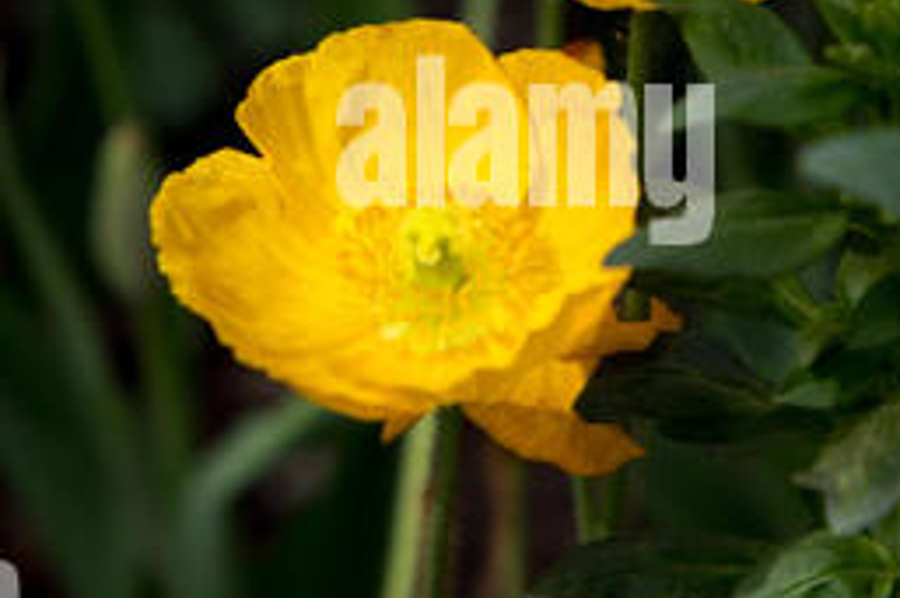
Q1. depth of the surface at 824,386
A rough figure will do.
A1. The depth is 49 centimetres.

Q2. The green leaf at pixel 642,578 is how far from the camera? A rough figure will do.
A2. 52 centimetres, roughly.

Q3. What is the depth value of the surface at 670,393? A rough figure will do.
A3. I'd say 51 centimetres.

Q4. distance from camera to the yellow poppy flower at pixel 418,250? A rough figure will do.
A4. The camera is 52 centimetres from the yellow poppy flower at pixel 418,250.

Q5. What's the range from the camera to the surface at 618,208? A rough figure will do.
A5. Somewhere near 49 centimetres.

